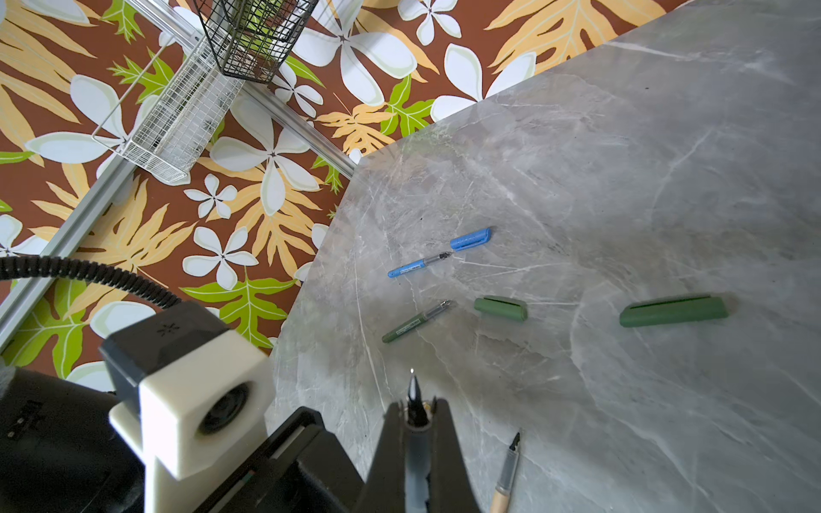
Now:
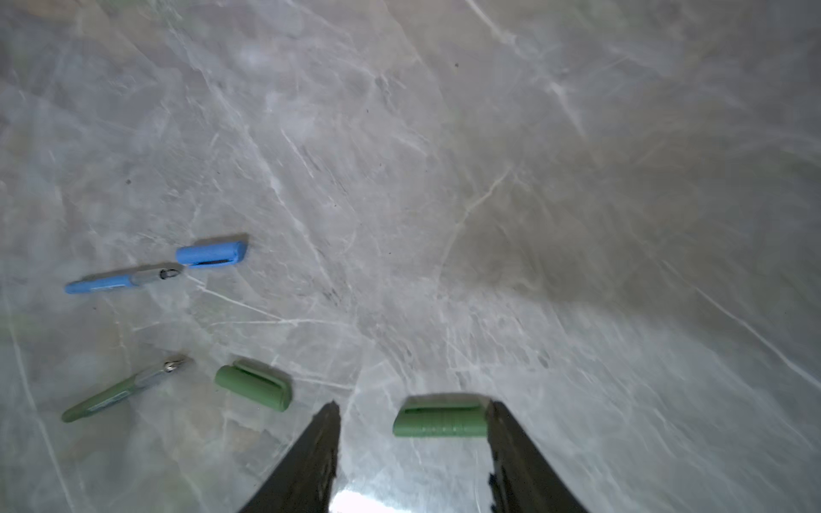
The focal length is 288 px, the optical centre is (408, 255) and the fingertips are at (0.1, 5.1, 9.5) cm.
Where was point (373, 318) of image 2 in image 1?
[591, 255]
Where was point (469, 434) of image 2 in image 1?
[703, 318]
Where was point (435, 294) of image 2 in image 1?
[649, 228]
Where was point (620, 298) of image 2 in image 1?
out of view
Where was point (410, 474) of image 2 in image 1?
[642, 363]
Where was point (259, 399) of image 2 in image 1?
[504, 313]
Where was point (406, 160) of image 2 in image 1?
[610, 154]
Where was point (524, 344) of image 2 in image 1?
[757, 246]
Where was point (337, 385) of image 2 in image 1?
[564, 303]
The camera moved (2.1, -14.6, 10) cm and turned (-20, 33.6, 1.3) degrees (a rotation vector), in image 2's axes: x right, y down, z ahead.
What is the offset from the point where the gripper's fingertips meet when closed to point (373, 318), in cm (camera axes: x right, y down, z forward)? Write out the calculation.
In image 1: (591, 255)
Lens distortion: small
With the camera's turn undone = (591, 255) rotated by (20, -33.6, -1.3) degrees = (404, 154)
Parallax in y = 154 - 318 = -164 px
Pixels from centre = 154 - 255 = -101 px
Depth = (focal length × move down - pixels from centre × move ahead) / parallax = (288 × (-14.6) - (-101) × 10) / (-164) = (-4204.8 - (-1010)) / (-164) = -3194.8 / (-164) = 19.5 cm
Right of the camera ≈ -2.4 cm
Down from the camera ≈ 3.9 cm
Offset = (right, down, depth) - fingertips = (-2.4, 3.9, 19.5) - (0.1, 5.1, 9.5) = (-2.5, -1.2, 10.0) cm
Would the fingertips close on that exact spot? no
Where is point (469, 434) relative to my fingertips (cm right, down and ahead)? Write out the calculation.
In image 1: (703, 318)
Lens distortion: small
With the camera's turn undone = (703, 318) rotated by (20, -33.6, -1.3) degrees = (468, 207)
Parallax in y = 207 - 434 = -227 px
Pixels from centre = 207 - 255 = -48 px
Depth = (focal length × move down - pixels from centre × move ahead) / parallax = (288 × (-14.6) - (-48) × 10) / (-227) = (-4204.8 - (-480)) / (-227) = -3724.8 / (-227) = 16.4 cm
Right of the camera ≈ 3.5 cm
Down from the camera ≈ 9.5 cm
Offset = (right, down, depth) - fingertips = (3.5, 9.5, 16.4) - (0.1, 5.1, 9.5) = (3.4, 4.4, 6.9) cm
Would the fingertips close on that exact spot? no
